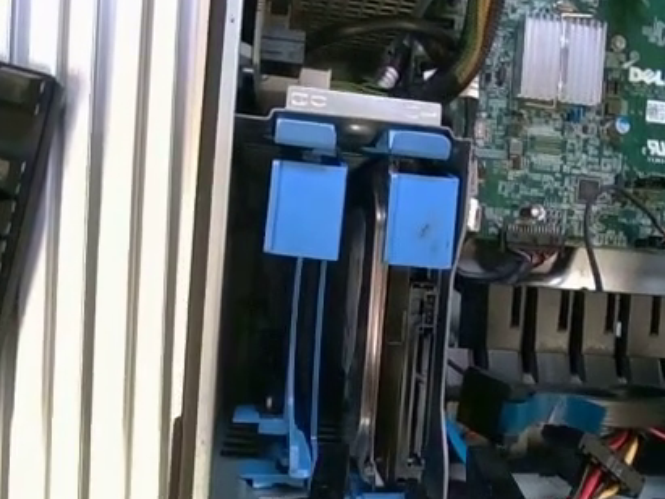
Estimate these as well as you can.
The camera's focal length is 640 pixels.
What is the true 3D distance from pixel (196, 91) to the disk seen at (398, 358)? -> Straight line: 0.206 m.
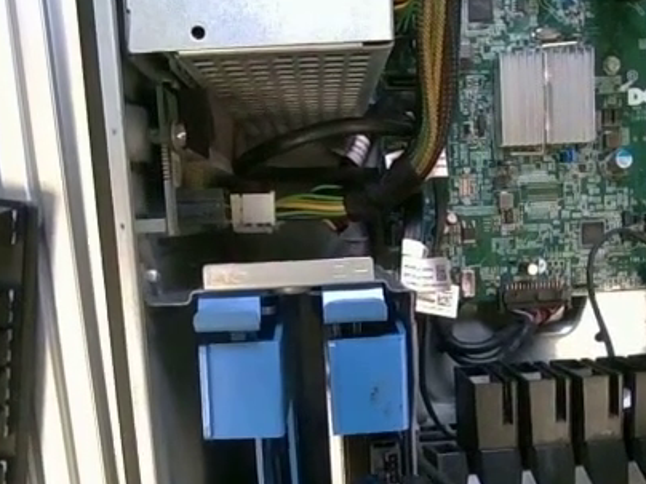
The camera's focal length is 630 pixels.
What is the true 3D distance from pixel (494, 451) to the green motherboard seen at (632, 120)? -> Straight line: 0.176 m.
